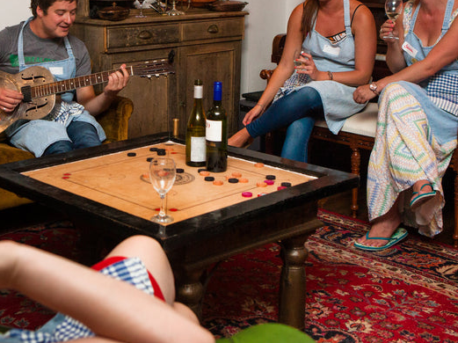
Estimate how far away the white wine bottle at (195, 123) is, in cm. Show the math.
Endpoints: (195, 80), (197, 167)
Real size ≈ 29.8 cm
Apparent size = √((197 - 195)² + (167 - 80)²) = 87 px
Focal length ≈ 750 px
Distance from the camera = focal length · real size / apparent size = 750 · 29.8 / 87 = 256.9 cm
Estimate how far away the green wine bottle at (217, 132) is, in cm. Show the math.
Endpoints: (216, 81), (216, 172)
Real size ≈ 30.4 cm
Apparent size = 172 - 81 = 91 px
Distance from the camera = focal length · real size / apparent size = 750 · 30.4 / 91 = 250.5 cm
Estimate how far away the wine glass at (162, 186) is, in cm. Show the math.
Endpoints: (162, 156), (162, 223)
Real size ≈ 18.2 cm
Apparent size = 223 - 156 = 67 px
Distance from the camera = focal length · real size / apparent size = 750 · 18.2 / 67 = 203.7 cm
